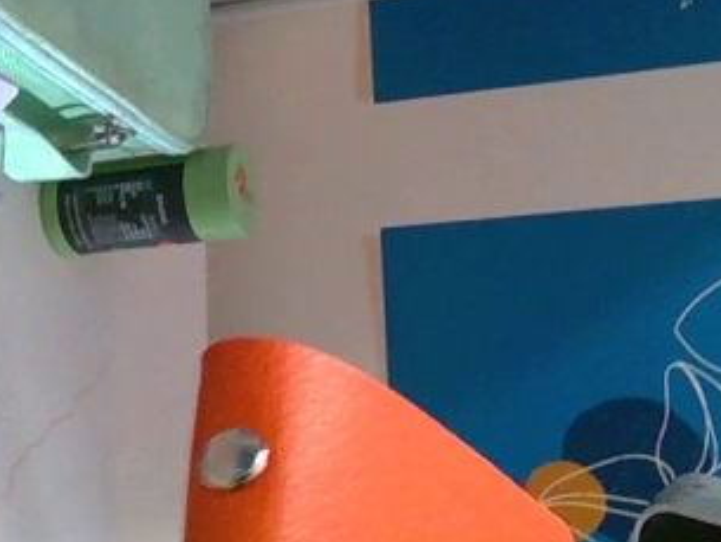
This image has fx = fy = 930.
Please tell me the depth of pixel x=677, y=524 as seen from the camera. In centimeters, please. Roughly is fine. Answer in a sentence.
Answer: From the lens, pixel x=677, y=524 is about 18 cm away.
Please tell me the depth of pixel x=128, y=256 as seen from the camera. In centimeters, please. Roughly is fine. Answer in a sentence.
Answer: From the lens, pixel x=128, y=256 is about 59 cm away.
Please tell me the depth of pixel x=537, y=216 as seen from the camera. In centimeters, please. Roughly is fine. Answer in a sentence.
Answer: From the lens, pixel x=537, y=216 is about 77 cm away.
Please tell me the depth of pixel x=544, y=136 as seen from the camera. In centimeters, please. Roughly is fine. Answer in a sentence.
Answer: From the lens, pixel x=544, y=136 is about 78 cm away.
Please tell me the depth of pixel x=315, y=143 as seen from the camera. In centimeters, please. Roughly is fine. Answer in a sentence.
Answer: From the lens, pixel x=315, y=143 is about 81 cm away.
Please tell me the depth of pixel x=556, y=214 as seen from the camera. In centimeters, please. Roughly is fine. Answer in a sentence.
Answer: From the lens, pixel x=556, y=214 is about 77 cm away.
